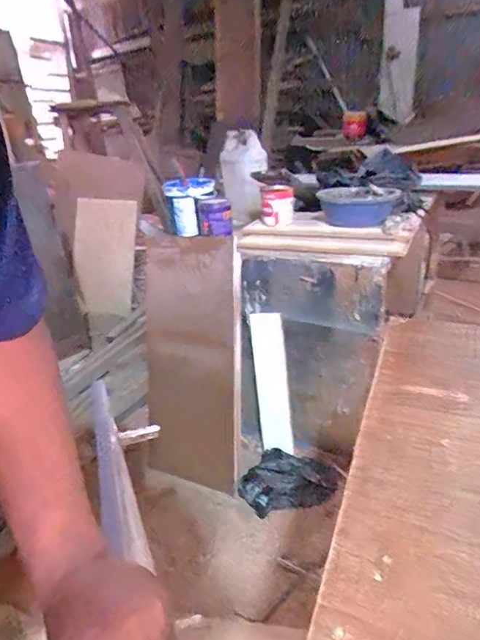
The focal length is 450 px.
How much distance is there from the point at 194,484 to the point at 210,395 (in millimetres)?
316

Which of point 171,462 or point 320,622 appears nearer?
point 320,622

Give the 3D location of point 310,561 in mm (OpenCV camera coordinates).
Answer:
(191, 655, 1213)

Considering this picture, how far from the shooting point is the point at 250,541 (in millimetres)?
1318

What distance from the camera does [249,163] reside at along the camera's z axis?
65.70 inches

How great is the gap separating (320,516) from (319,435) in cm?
32.4

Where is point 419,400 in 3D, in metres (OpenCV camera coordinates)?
(0.192, 0.086, 0.476)

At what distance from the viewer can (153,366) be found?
5.382 feet

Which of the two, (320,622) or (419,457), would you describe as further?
(419,457)

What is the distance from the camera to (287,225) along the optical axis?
1.52 metres

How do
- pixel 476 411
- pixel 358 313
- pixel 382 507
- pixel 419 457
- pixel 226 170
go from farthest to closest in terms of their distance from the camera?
pixel 226 170 → pixel 358 313 → pixel 476 411 → pixel 419 457 → pixel 382 507

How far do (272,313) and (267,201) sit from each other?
0.38 metres

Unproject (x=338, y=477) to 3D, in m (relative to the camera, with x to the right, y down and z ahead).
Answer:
(0.318, 0.510, 1.445)

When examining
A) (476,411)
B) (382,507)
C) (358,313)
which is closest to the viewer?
(382,507)

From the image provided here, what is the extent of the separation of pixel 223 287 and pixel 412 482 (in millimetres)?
1104

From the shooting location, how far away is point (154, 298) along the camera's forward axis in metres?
1.69

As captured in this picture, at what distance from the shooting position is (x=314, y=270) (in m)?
1.33

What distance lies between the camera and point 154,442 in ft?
5.25

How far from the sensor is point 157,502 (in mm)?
1516

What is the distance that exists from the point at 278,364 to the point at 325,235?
0.47 m

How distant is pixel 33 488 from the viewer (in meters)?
0.37

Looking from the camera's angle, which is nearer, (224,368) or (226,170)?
(224,368)

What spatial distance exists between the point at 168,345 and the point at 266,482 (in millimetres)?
580
